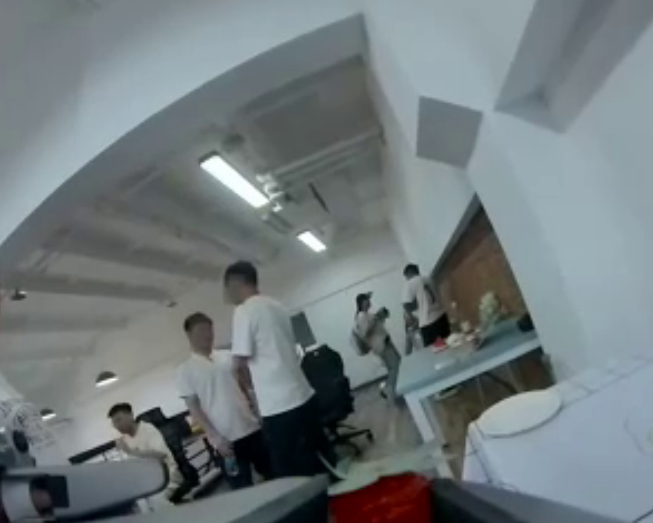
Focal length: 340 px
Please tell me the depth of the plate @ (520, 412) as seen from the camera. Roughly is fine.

about 49 centimeters

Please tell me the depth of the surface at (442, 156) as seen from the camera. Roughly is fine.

about 130 centimeters

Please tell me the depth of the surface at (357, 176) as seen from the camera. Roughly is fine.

about 474 centimeters

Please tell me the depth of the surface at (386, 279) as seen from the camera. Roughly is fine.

about 524 centimeters

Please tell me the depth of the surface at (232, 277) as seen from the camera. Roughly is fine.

about 196 centimeters

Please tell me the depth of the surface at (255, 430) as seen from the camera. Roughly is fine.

about 205 centimeters

